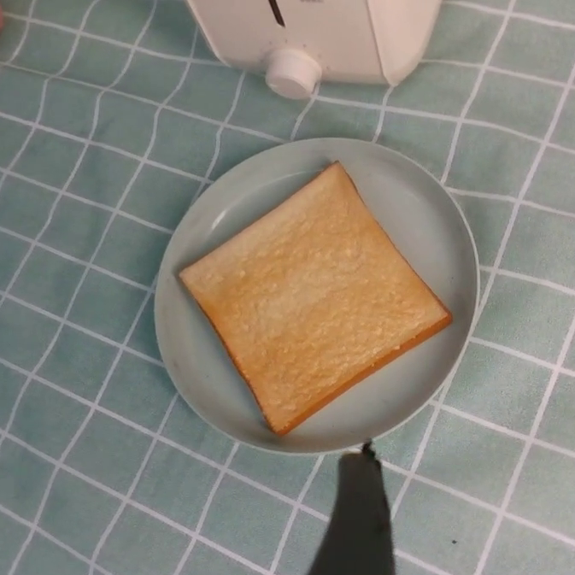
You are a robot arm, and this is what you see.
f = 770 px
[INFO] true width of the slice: 10.9cm
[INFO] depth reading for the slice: 42.7cm
